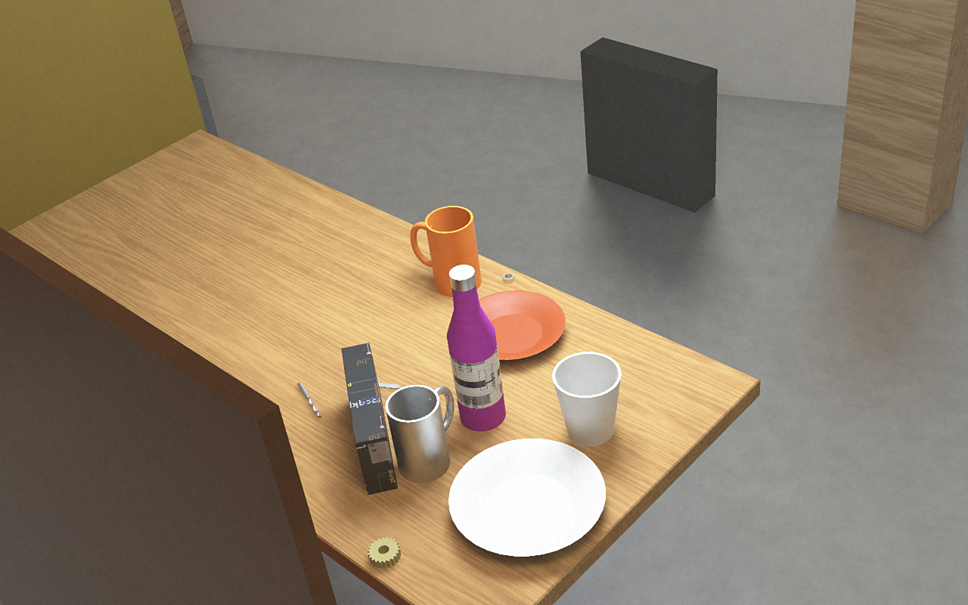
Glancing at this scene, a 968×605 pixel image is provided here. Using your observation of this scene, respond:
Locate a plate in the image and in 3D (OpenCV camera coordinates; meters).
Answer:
(527, 497), at (0.052, 0.231, 1.379)

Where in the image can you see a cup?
[587,411]

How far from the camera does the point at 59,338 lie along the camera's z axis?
105.7 cm

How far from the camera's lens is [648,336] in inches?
62.79

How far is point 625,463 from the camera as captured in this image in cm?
141.1

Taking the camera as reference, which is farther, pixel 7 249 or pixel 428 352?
pixel 428 352

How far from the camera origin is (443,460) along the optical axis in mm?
1419

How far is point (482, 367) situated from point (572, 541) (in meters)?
0.246

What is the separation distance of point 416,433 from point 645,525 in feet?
4.141

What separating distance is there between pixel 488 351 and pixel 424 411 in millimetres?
111

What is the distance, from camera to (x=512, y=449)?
1.423m

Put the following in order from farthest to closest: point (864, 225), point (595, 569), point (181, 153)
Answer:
point (864, 225)
point (595, 569)
point (181, 153)

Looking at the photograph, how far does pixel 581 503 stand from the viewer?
1.356m

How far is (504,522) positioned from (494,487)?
0.187 feet

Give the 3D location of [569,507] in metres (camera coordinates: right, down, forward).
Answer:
(0.100, 0.240, 1.360)

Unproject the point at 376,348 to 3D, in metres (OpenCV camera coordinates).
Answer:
(-0.152, 0.065, 1.638)

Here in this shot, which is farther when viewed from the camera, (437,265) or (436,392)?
(437,265)

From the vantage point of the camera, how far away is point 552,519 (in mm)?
1347

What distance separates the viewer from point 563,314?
161.9 centimetres
